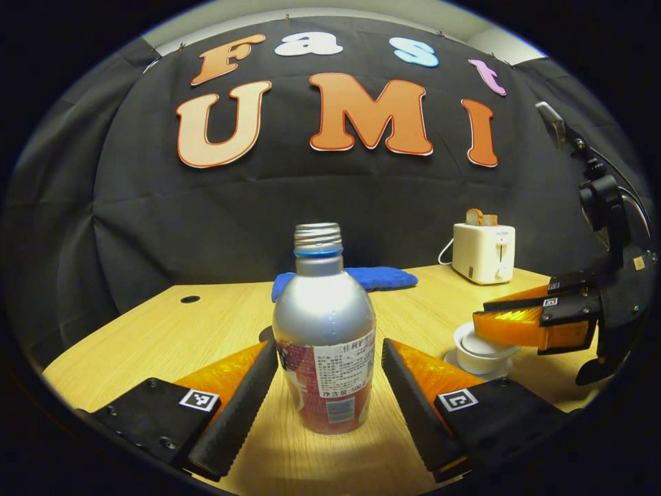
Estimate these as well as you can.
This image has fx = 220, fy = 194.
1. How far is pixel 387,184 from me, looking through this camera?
55.3 centimetres
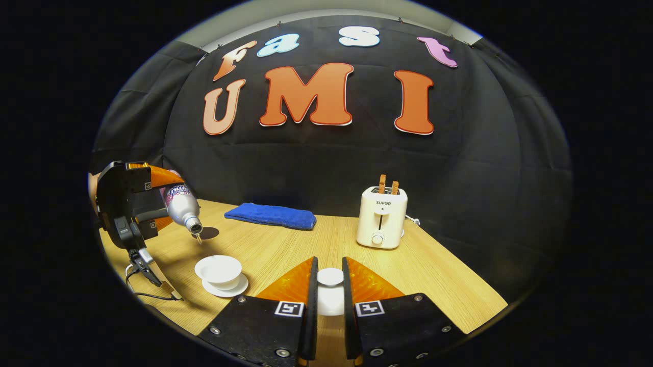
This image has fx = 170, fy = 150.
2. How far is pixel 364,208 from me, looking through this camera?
41.8 centimetres
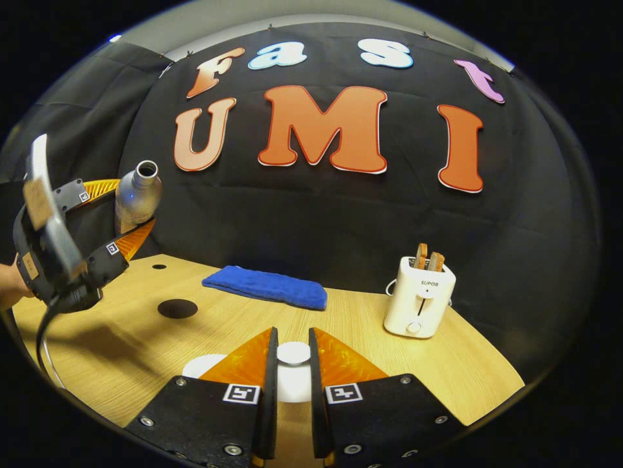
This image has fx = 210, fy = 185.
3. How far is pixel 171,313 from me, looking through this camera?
36.8 centimetres
